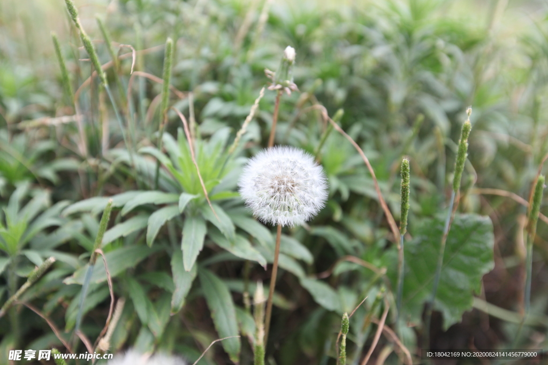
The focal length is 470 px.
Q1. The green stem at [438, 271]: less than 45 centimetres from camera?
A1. yes

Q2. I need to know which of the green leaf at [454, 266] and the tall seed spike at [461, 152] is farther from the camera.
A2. the green leaf

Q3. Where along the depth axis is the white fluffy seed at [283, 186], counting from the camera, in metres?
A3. 0.221 metres

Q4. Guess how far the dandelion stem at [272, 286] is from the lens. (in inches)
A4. 9.3 inches

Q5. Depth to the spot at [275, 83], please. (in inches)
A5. 9.3 inches

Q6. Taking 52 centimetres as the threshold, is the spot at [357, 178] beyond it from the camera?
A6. no

